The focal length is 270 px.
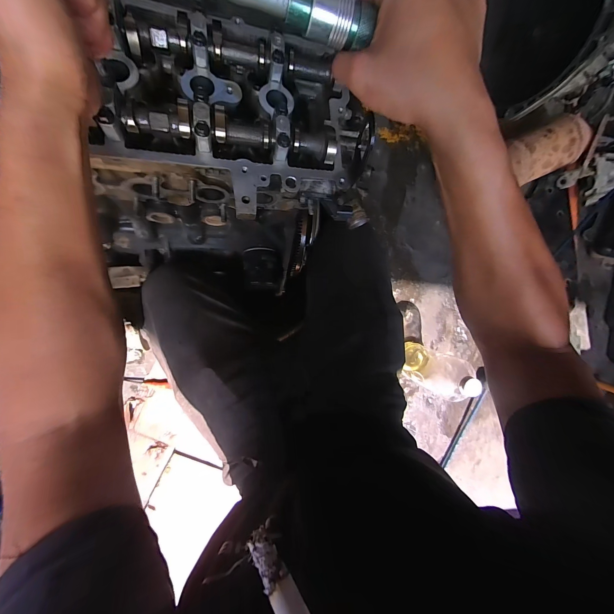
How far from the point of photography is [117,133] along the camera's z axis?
0.826 ft

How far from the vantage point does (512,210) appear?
217 mm

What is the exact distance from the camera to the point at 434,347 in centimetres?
87.4

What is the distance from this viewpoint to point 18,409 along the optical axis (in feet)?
0.619

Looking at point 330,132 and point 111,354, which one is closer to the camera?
point 111,354

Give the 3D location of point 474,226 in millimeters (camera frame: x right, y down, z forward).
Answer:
(143, -69, 228)

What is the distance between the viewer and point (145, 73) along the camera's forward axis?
29.0 centimetres

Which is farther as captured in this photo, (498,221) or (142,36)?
(142,36)

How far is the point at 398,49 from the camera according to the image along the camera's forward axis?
7.12 inches

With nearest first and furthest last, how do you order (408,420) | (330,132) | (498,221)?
(498,221) < (330,132) < (408,420)

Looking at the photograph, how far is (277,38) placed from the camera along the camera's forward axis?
0.288m

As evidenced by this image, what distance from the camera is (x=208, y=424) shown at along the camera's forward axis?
1.444ft

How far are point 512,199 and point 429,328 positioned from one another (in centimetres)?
71.2

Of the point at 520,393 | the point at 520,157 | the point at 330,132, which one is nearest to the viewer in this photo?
the point at 520,393

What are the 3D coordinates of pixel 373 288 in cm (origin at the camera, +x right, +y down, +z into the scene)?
(12.2, -3.5, 49.0)

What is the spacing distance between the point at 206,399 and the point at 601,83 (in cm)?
114.6

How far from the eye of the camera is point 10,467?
0.604 feet

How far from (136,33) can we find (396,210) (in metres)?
0.704

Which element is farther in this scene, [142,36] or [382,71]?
[142,36]

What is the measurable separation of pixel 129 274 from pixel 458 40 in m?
0.553

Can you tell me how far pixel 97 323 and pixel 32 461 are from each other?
0.102 meters

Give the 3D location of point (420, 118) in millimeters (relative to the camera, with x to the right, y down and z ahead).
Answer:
(82, -137, 193)
